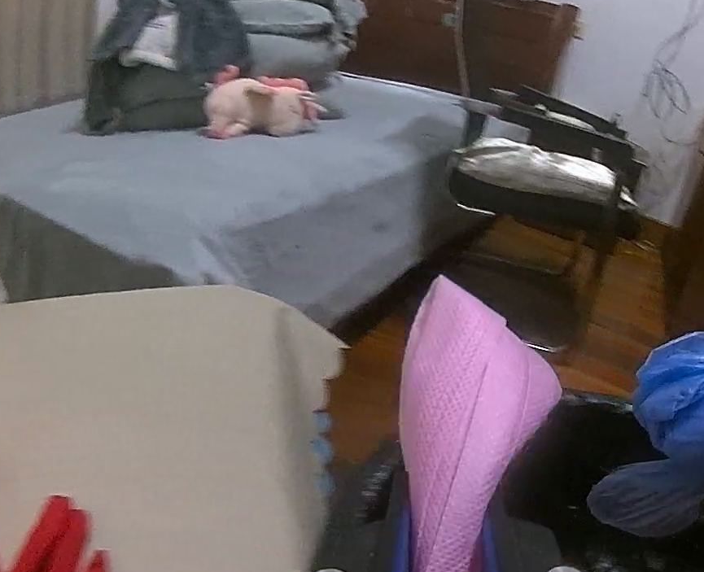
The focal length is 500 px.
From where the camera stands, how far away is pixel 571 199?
1.066m

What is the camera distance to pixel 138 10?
1.181m

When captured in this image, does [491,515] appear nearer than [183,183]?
Yes

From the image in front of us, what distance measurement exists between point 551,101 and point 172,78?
43.91 inches

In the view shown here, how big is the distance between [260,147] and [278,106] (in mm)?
169

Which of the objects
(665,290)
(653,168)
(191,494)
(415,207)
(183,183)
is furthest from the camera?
(653,168)

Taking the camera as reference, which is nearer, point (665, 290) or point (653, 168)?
point (665, 290)

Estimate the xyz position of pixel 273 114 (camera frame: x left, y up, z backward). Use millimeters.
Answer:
(212, 439, -1218)

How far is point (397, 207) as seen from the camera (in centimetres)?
119.0

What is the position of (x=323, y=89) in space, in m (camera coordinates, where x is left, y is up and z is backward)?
(0.106, 0.612, -1.470)

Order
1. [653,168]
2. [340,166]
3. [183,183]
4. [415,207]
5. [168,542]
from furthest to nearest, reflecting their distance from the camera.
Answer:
[653,168] → [415,207] → [340,166] → [183,183] → [168,542]

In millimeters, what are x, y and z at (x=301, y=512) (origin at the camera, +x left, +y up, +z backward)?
(35, -136, -283)

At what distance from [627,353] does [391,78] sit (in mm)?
1834

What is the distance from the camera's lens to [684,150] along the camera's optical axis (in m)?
1.886

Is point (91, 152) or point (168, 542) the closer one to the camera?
point (168, 542)

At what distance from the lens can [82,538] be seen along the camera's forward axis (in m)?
0.229

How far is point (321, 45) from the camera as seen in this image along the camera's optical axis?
1.348 metres

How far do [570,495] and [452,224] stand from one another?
1.215 m

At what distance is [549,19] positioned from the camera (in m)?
1.958

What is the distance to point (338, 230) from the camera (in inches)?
39.16

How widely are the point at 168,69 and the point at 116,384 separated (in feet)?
3.913

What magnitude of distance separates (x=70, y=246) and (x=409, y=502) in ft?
2.881

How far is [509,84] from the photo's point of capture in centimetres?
214.6
